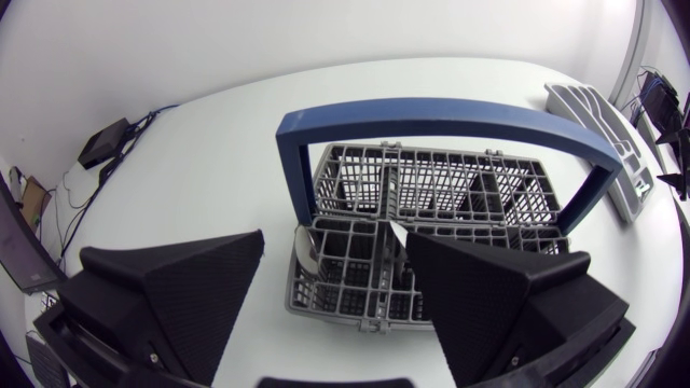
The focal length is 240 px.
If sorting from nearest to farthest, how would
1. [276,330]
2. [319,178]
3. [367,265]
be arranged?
1. [367,265]
2. [319,178]
3. [276,330]

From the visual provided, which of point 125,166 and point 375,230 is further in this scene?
point 125,166

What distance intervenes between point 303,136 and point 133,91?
765 mm

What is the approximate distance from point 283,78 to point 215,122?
7.79 inches

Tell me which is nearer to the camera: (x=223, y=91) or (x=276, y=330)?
(x=276, y=330)

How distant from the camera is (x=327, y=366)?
0.197 metres

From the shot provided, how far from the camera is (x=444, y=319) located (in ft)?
0.227

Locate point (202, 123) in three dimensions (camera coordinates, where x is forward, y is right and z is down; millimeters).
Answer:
(497, -307, -121)

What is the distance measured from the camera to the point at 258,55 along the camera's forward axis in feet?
1.744

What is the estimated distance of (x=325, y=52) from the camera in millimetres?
548

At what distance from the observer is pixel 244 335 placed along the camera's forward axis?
0.733 feet

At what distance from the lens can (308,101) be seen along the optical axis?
0.474 metres

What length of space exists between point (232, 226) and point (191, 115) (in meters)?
0.379

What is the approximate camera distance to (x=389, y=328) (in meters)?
0.126

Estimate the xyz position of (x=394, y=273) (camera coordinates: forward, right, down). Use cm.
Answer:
(15.7, 4.1, 6.8)

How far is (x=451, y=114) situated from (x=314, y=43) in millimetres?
539

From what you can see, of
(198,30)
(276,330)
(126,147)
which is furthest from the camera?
(126,147)

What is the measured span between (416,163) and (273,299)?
215 millimetres

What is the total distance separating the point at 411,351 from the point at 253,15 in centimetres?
65.5

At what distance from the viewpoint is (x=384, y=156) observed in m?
0.209

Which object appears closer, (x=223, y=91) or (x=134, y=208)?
(x=134, y=208)

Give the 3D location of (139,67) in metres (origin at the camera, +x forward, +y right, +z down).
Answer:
(0.470, -0.547, -0.304)

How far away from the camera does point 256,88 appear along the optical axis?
0.548 metres
